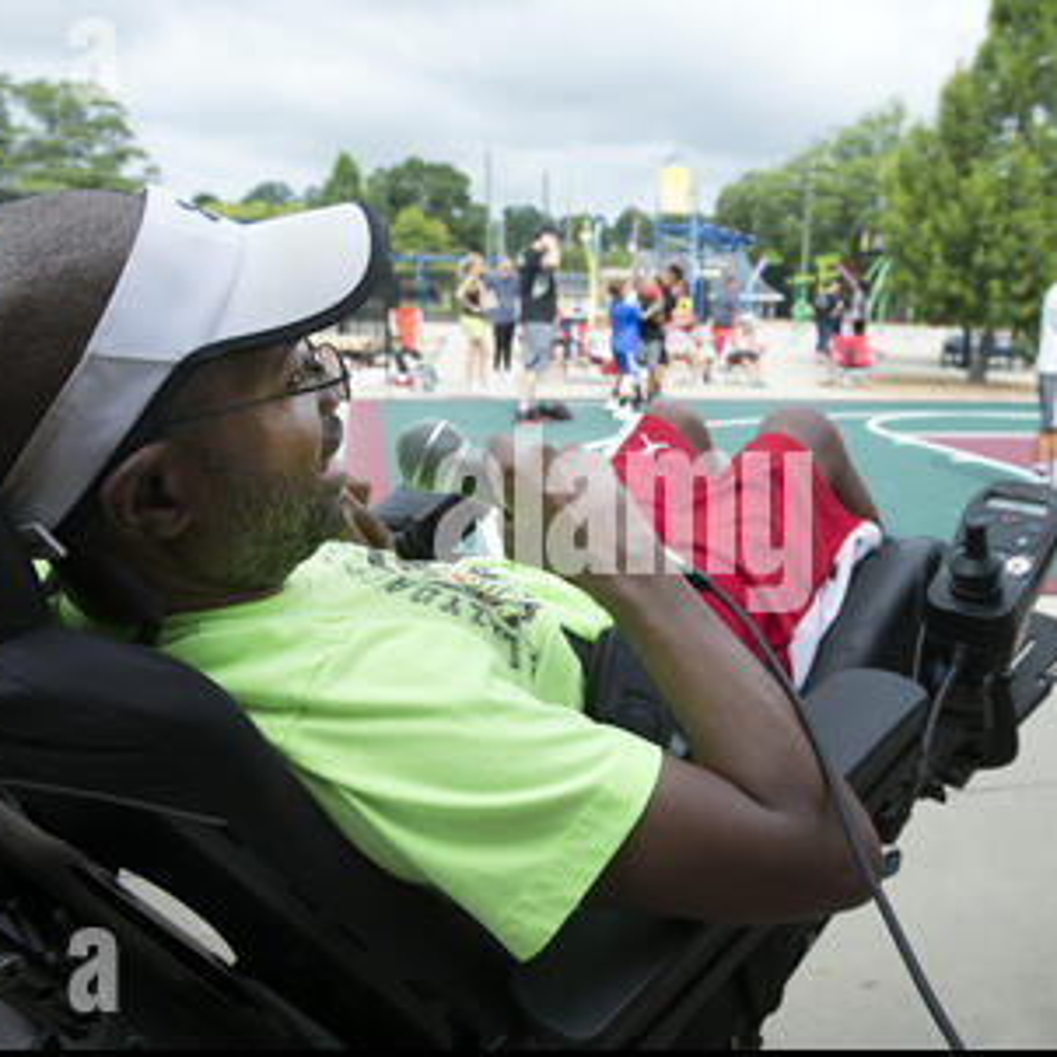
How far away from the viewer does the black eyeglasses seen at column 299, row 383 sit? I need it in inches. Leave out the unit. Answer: 28.3
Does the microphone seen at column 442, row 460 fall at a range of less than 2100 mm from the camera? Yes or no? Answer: Yes
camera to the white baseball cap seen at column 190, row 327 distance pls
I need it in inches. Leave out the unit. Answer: 25.3
